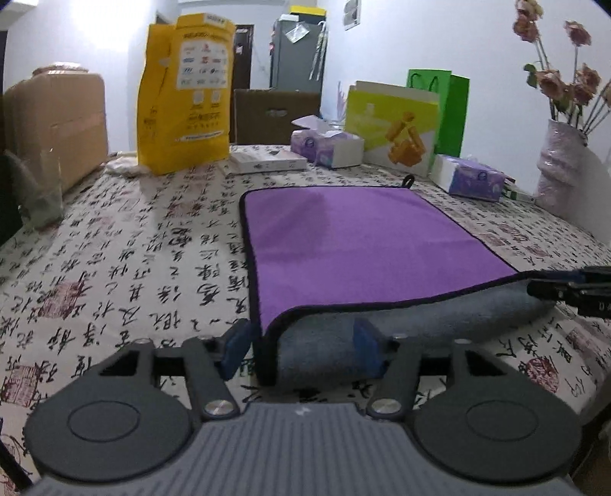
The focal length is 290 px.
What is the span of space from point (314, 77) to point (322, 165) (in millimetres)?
2810

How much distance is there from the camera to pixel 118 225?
0.968ft

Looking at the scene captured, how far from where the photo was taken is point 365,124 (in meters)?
0.589

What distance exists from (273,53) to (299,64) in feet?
1.031

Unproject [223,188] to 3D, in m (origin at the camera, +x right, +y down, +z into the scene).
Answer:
(-0.123, -0.101, 0.415)

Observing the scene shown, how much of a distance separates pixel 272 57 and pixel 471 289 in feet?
10.690

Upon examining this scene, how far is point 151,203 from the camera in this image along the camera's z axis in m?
0.355

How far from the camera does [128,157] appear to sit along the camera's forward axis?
565mm

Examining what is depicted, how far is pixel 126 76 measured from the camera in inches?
74.51

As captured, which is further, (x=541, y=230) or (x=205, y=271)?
(x=541, y=230)

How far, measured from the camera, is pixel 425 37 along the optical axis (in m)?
1.026

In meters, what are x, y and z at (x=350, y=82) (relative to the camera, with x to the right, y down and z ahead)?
(0.389, -1.440, 2.054)

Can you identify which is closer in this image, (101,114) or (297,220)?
(297,220)

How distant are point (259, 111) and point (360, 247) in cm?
112.0

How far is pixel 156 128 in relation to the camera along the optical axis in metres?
0.438

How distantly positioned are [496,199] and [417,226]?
11.93 inches

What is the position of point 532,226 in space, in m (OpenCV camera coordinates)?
(0.442, -0.055, 0.418)

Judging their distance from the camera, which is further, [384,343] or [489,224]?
[489,224]

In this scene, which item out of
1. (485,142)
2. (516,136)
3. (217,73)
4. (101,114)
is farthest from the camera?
(485,142)

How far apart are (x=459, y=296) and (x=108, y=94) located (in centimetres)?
303.2

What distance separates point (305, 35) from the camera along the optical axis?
242.6cm

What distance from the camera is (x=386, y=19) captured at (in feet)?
4.305

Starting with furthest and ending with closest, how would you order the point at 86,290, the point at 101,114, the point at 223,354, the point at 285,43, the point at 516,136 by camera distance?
the point at 285,43, the point at 516,136, the point at 101,114, the point at 86,290, the point at 223,354
